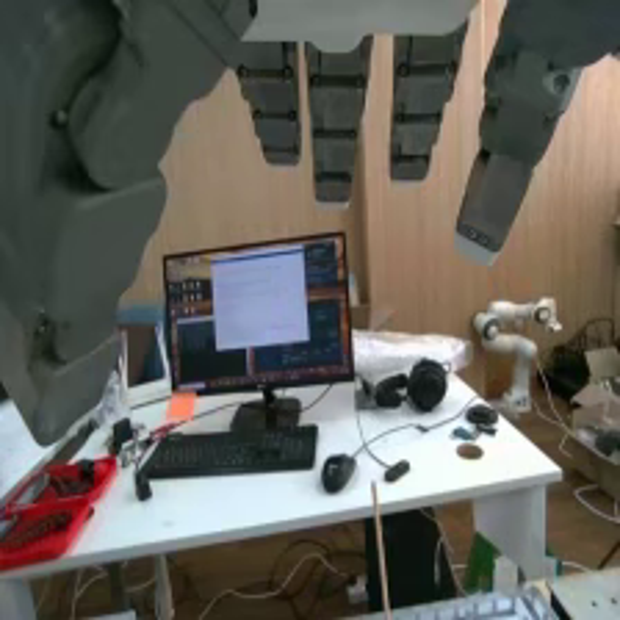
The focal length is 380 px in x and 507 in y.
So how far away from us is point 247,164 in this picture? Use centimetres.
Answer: 271.1
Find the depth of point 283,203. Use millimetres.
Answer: 2758
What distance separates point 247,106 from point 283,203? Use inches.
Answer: 22.2
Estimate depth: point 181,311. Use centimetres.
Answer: 111.5
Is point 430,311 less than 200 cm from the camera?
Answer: no
